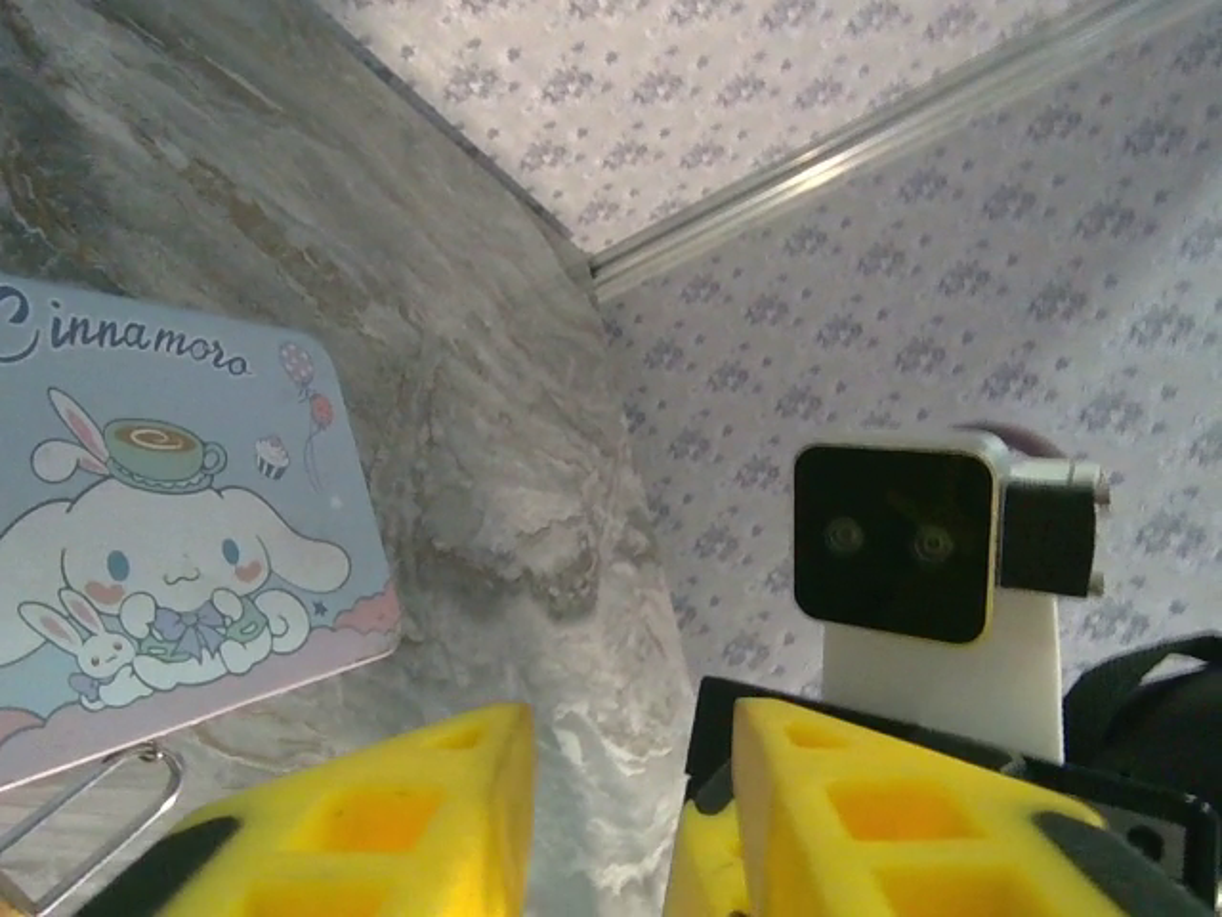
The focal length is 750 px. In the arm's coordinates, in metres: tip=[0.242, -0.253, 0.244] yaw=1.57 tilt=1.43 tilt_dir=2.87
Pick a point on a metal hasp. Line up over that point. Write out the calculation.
Metal hasp: at (35, 816)
Going straight down, the gripper lands: left of the picture
Offset right in the picture ≈ 0.036 m
Offset up in the picture ≈ 0.044 m
Picture right, in the arm's axes = (cos(yaw), sin(yaw)) = (cos(1.57), sin(1.57)) = (0.001, 1.000)
Picture up, in the arm's axes = (-sin(yaw), cos(yaw)) = (-1.000, 0.001)
Move = offset right × picture right + offset up × picture up = 0.036 × (0.001, 1.000) + 0.044 × (-1.000, 0.001) = (-0.044, 0.036) m
Target = tip + move = (0.242, -0.253) + (-0.044, 0.036) = (0.198, -0.217) m
Length of the move = √((-0.044)² + 0.036²) = 0.057 m
Lined up before moving (within 0.02 m)? 0.057 ≥ 0.02, so no
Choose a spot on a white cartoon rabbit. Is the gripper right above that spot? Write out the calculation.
White cartoon rabbit: at (176, 558)
Going straight down, the gripper lands: left of the picture
Offset right in the picture ≈ 0.005 m
Offset up in the picture ≈ 0.093 m
Picture right, in the arm's axes = (cos(yaw), sin(yaw)) = (cos(1.57), sin(1.57)) = (0.001, 1.000)
Picture up, in the arm's axes = (-sin(yaw), cos(yaw)) = (-1.000, 0.001)
Move = offset right × picture right + offset up × picture up = 0.005 × (0.001, 1.000) + 0.093 × (-1.000, 0.001) = (-0.093, 0.005) m
Target = tip + move = (0.242, -0.253) + (-0.093, 0.005) = (0.149, -0.248) m
Length of the move = √((-0.093)² + 0.005²) = 0.093 m
Lined up (within 0.02 m)? 0.093 ≥ 0.02, so no
